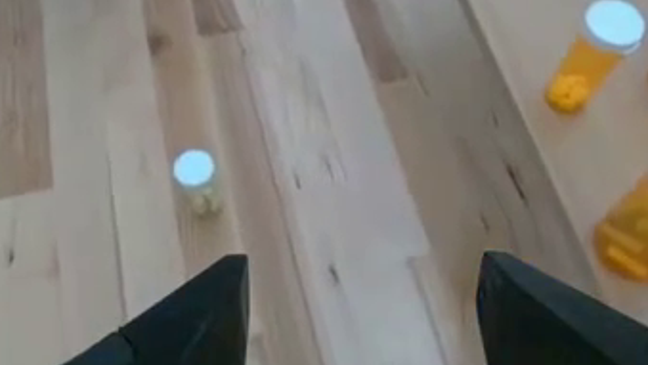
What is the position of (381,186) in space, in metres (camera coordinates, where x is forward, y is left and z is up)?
(0.472, -0.043, -0.003)

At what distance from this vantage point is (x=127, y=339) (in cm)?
7.2

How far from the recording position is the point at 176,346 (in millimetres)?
70

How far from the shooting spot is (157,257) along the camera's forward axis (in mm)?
443

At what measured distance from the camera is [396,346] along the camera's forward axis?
1.376 feet

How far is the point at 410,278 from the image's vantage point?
17.38 inches

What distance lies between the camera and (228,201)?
0.463 meters

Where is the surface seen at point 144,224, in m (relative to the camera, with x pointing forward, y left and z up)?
(0.454, 0.133, -0.031)

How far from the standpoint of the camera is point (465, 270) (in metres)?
0.445

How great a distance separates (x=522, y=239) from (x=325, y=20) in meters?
0.249

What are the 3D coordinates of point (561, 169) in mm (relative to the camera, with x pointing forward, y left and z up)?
(314, -119, 7)

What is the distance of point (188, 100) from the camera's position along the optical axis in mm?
502

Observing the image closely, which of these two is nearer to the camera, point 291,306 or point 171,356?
point 171,356

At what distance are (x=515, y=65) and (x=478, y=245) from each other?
15.6 centimetres

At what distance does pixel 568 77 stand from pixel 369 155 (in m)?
0.194

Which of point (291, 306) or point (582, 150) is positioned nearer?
point (582, 150)

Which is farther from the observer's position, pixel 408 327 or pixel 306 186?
pixel 306 186

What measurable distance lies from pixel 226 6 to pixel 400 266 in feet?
0.910

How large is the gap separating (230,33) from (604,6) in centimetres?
33.0

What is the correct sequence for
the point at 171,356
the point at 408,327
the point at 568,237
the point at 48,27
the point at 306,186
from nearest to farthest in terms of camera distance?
the point at 171,356, the point at 568,237, the point at 408,327, the point at 306,186, the point at 48,27

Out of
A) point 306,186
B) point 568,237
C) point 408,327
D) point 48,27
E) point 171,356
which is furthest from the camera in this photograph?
point 48,27

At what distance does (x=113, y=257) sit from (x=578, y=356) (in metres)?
0.410

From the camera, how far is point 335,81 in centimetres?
51.4
